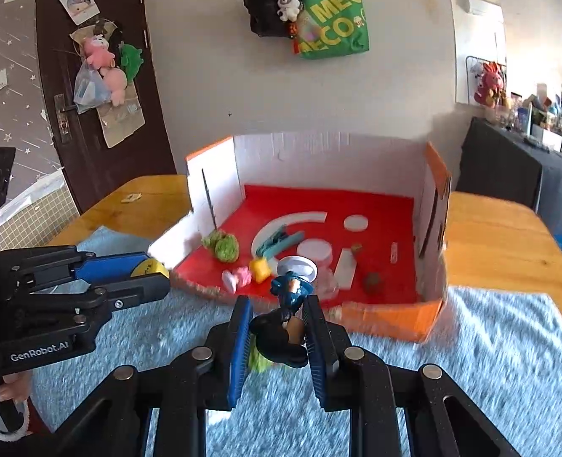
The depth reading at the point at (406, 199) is 31.6 cm.
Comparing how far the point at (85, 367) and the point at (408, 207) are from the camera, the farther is the point at (408, 207).
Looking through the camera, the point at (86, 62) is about 80.0 cm away.
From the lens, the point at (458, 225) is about 31.2 cm away.
